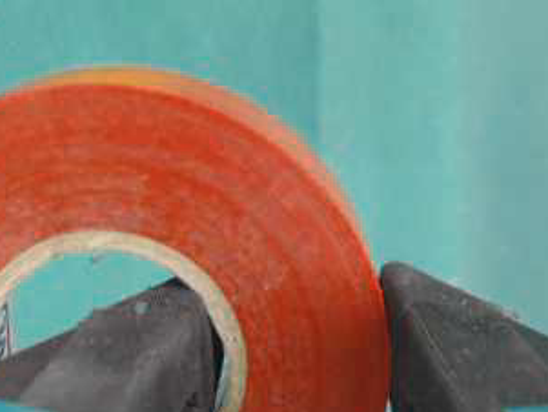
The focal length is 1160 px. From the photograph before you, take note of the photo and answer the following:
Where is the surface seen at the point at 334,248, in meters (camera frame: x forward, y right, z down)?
(0.140, 0.007, 0.005)

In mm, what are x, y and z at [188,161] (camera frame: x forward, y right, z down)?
(137, -10, -5)

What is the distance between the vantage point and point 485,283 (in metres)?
0.273

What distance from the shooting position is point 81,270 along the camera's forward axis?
0.257 meters

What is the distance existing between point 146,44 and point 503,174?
8.8 cm

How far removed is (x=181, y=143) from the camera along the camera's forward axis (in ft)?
0.448

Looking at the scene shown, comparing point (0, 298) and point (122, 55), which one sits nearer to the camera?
point (0, 298)

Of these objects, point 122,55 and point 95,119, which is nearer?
point 95,119

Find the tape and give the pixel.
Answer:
[106, 288]

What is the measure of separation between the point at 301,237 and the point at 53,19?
134mm

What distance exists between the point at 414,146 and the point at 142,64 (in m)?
0.064

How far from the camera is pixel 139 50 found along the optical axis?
25.8cm

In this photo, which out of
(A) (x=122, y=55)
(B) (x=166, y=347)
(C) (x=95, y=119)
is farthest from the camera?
(A) (x=122, y=55)

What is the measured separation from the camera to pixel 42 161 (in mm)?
138

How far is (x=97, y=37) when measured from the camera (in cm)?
25.7

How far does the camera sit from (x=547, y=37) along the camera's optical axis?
0.885 feet

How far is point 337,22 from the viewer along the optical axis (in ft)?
0.857

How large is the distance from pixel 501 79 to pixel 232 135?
0.147m
